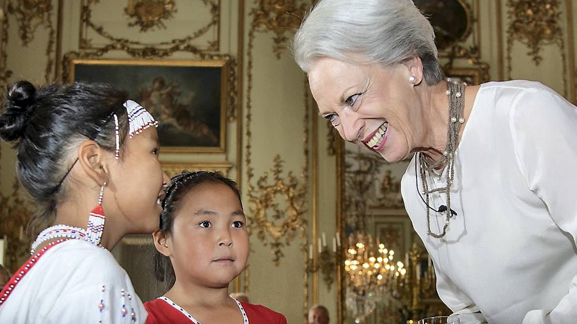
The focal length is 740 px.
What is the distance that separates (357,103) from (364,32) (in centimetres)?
21

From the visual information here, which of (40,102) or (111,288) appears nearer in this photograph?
(111,288)

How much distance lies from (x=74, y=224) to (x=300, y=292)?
24.9 ft

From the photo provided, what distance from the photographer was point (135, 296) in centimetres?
165

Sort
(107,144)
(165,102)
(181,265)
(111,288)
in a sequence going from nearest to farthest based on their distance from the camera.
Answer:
(111,288)
(107,144)
(181,265)
(165,102)

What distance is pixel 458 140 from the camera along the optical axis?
2.24 metres

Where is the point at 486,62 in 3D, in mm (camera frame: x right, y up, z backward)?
(2651, 1335, -9868)

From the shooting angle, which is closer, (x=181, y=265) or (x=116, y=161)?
(x=116, y=161)

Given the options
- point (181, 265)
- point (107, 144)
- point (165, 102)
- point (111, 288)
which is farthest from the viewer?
point (165, 102)

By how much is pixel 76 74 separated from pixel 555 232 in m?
8.36

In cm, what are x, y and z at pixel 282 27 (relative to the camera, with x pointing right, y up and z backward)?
(-8, 178, -984)

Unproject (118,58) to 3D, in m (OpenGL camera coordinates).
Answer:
(-2.22, 1.35, -9.68)

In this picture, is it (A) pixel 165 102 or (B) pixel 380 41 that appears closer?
(B) pixel 380 41

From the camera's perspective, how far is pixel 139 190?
193 centimetres

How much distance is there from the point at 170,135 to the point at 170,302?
7302mm

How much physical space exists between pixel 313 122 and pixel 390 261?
6.69 feet

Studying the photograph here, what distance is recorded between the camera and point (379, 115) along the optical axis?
216 cm

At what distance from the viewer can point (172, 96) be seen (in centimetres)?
963

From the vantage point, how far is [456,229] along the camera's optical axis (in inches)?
89.5

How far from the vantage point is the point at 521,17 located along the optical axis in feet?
33.3

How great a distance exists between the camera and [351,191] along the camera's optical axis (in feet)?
31.2

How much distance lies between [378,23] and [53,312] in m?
1.23

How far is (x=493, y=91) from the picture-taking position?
7.10ft
